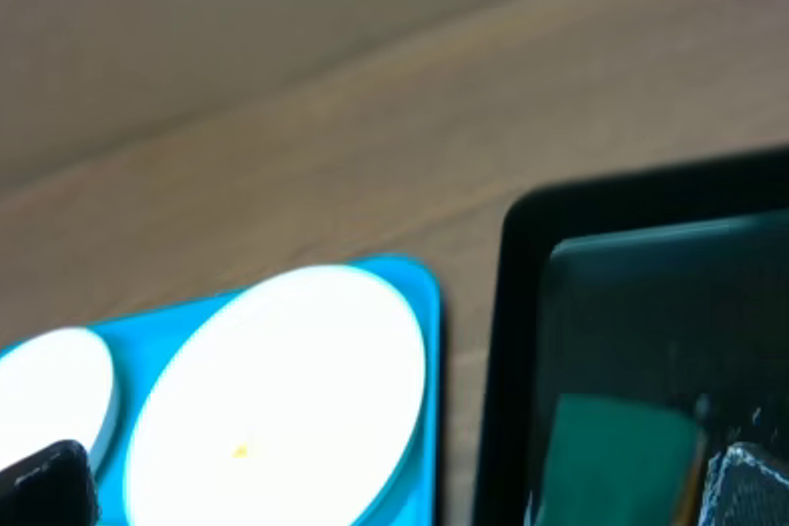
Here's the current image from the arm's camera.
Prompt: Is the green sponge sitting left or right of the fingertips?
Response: right

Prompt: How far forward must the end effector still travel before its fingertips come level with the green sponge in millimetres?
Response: 123 mm

